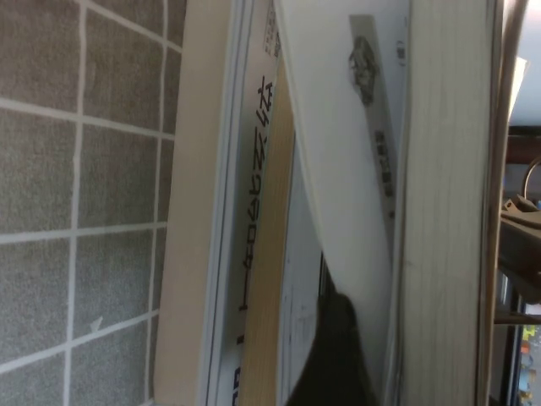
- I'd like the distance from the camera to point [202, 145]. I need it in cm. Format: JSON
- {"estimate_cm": 22.5}
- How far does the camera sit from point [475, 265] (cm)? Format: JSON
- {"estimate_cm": 8.6}
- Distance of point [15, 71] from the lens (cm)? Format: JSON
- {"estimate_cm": 15.6}
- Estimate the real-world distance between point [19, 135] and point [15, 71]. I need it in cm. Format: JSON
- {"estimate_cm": 2.0}
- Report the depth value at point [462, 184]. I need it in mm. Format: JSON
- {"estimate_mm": 86}
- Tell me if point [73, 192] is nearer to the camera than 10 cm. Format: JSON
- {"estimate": false}
